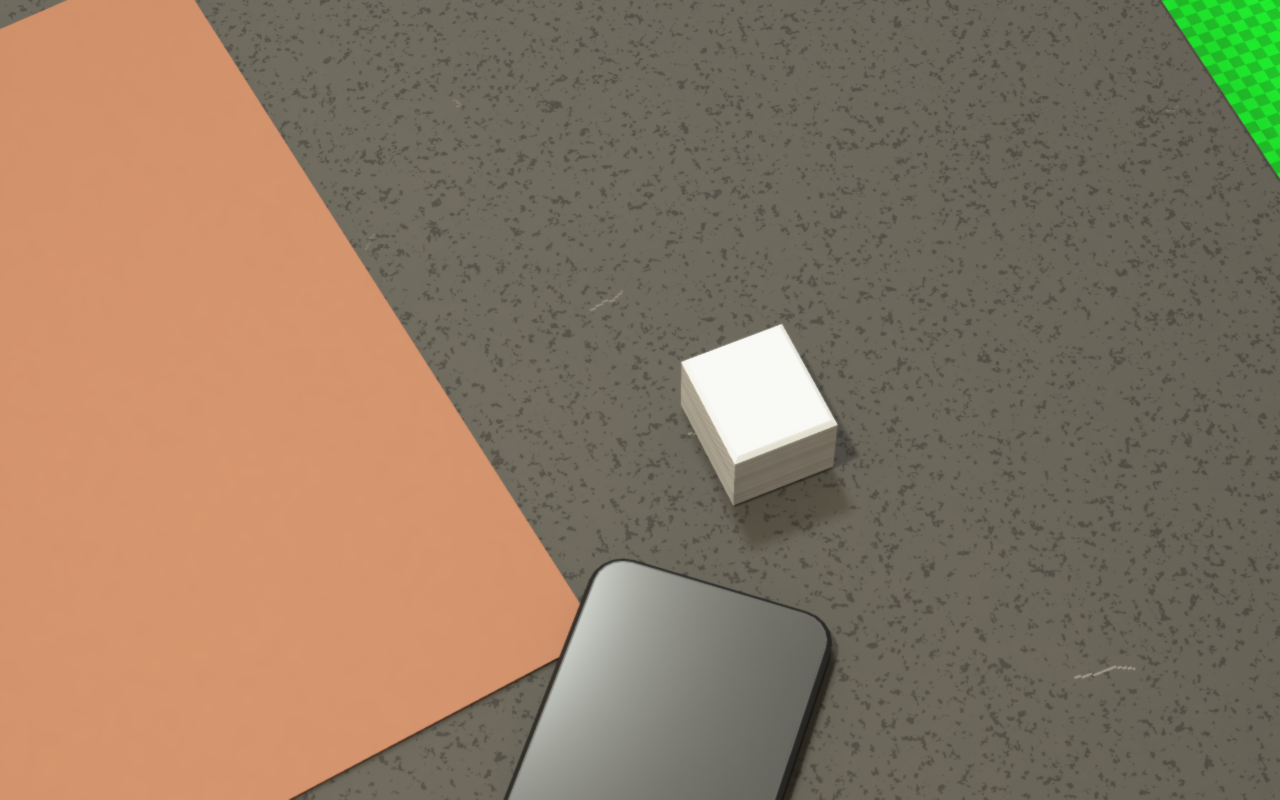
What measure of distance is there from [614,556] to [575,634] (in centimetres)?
3.1

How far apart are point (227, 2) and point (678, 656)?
0.905 feet

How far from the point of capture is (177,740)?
0.719m

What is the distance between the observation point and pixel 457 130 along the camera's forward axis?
82.6 centimetres

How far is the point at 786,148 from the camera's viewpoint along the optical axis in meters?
0.821

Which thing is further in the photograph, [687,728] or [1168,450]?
[1168,450]

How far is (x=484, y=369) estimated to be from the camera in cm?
78.1

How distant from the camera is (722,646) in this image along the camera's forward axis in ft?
2.377

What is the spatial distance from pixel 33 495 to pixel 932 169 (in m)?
0.286

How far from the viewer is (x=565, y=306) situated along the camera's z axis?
0.792 metres

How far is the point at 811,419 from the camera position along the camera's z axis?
0.740 m

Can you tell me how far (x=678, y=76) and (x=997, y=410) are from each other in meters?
0.153

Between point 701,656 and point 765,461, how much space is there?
58 mm

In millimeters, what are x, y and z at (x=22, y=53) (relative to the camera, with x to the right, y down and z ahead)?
(-195, -110, 841)

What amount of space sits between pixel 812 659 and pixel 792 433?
0.208 ft

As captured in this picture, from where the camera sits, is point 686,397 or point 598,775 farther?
point 686,397

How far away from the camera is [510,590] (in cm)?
74.2

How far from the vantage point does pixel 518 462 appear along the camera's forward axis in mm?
764

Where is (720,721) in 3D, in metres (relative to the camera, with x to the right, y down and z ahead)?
(0.022, 0.086, 0.713)

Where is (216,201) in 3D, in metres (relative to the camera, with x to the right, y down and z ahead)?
(-0.129, -0.061, 0.811)
